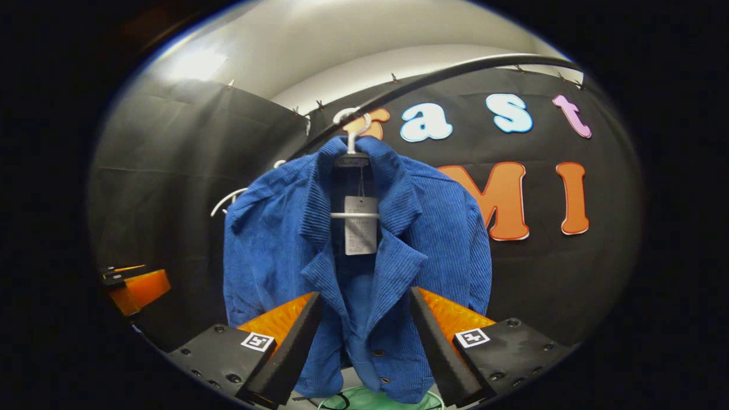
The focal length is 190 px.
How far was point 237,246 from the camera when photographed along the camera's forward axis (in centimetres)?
21.5

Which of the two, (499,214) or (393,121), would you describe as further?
(393,121)

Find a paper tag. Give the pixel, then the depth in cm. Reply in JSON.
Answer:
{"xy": [360, 234], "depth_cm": 27.0}

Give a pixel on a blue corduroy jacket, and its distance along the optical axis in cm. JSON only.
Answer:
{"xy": [360, 272], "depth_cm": 27.2}

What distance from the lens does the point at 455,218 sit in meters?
0.23

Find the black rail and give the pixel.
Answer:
(454, 73)

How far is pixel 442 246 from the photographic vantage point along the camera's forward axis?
23.0 centimetres

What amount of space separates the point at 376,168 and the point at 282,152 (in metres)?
1.00

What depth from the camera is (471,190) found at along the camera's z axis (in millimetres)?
625

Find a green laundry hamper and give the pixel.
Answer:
[380,405]

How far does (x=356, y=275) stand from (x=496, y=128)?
804mm

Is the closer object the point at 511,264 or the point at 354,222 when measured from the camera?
the point at 354,222

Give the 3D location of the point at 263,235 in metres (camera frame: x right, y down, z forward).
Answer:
(-0.147, 0.049, 0.243)

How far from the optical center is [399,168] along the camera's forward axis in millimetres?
233

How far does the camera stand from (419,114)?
80.2cm

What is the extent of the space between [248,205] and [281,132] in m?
1.03

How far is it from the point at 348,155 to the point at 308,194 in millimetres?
116

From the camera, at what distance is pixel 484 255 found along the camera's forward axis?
0.23 m

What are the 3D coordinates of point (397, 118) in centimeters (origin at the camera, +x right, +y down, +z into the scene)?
(17.1, -51.1, 87.2)

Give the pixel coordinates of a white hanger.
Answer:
[353, 136]

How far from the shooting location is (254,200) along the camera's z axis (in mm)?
245

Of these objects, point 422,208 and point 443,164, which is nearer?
point 422,208
